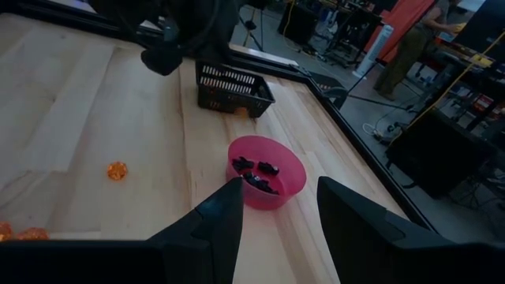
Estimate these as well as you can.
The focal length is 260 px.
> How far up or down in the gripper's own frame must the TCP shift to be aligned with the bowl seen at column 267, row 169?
128 mm down
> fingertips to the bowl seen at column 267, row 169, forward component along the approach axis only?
273 mm
